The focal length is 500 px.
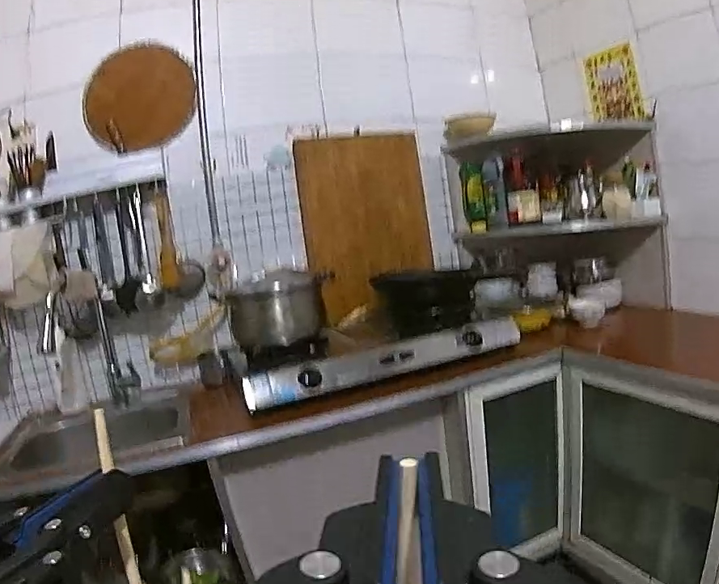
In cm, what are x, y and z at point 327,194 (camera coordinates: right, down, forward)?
(-10.1, -30.7, 154.8)

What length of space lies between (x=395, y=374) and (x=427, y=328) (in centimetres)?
16.4

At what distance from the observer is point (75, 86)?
126.8cm

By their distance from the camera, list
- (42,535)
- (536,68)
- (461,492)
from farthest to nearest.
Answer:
(536,68) → (461,492) → (42,535)

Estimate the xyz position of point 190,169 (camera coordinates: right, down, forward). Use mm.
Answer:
(-508, -371, 1406)

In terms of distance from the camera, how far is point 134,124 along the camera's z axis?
52.28 inches

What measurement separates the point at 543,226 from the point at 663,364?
0.644 metres

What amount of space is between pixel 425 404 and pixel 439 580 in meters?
1.107

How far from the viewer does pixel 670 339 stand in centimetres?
111.7

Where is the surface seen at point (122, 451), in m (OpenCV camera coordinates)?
(-0.494, 0.314, 0.904)

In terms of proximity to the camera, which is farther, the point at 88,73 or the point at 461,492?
the point at 88,73

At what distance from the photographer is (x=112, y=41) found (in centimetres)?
129.5

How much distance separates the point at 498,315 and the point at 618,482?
555mm

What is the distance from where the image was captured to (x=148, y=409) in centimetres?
119.5

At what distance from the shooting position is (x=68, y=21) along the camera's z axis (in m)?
1.235

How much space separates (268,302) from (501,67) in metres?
1.346

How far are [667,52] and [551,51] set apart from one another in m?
0.578

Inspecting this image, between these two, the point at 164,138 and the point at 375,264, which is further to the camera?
the point at 375,264

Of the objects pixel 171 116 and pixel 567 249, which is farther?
pixel 567 249

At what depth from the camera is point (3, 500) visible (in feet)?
2.601

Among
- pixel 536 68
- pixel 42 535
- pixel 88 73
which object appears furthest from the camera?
pixel 536 68

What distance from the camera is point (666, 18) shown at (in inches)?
47.54

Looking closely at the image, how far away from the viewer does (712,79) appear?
3.664 feet
